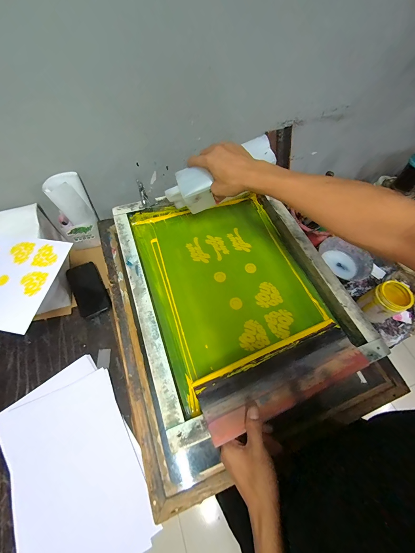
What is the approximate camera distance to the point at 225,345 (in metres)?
0.450

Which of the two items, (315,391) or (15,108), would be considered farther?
(15,108)

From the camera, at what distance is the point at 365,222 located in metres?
0.310

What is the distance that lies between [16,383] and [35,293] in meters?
0.239

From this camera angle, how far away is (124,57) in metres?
0.553

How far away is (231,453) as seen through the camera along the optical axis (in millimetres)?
340

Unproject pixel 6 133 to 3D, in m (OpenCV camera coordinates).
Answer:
(-0.473, -0.335, 0.560)

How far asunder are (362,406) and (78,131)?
0.879 m

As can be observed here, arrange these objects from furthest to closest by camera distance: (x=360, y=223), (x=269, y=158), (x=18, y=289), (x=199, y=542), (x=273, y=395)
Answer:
(x=199, y=542)
(x=18, y=289)
(x=269, y=158)
(x=273, y=395)
(x=360, y=223)

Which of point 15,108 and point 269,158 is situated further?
point 15,108

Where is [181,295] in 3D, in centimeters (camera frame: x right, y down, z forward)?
(-5.4, 4.0, 50.0)

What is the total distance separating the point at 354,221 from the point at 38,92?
73.7cm

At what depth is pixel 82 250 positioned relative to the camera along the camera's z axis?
2.416ft

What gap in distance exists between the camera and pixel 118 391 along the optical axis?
554 millimetres

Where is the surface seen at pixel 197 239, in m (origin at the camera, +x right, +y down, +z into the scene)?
(-0.025, -0.089, 0.576)

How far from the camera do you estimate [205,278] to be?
1.729ft

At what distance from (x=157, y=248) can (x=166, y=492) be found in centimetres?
44.7

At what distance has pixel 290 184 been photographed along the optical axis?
13.98 inches

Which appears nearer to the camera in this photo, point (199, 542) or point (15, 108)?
point (15, 108)

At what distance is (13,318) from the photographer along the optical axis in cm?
47.0

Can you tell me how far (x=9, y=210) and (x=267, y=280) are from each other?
646 mm

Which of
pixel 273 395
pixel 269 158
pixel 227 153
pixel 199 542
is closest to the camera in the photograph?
pixel 273 395

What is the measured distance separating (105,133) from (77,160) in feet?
0.336
